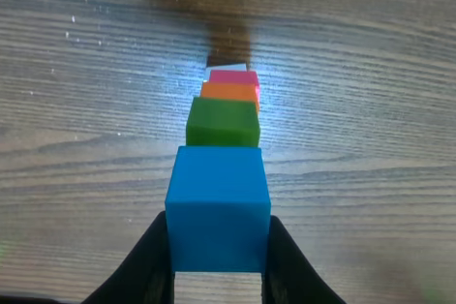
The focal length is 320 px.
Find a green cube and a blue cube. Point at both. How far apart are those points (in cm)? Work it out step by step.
Green cube: pixel (222, 124), depth ≈ 11.2 cm
Blue cube: pixel (217, 201), depth ≈ 7.8 cm
Gap in the image plane ≈ 2.0 cm
Depth gap = 11.2 − 7.8 = 3.4 cm
Total distance = √(gap in the image plane² + depth gap²) = √(2.0² + 3.4²) = 3.9 cm
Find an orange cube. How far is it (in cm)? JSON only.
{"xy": [215, 90], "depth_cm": 14.5}
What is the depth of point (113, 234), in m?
0.273
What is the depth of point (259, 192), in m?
0.081
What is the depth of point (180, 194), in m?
0.080
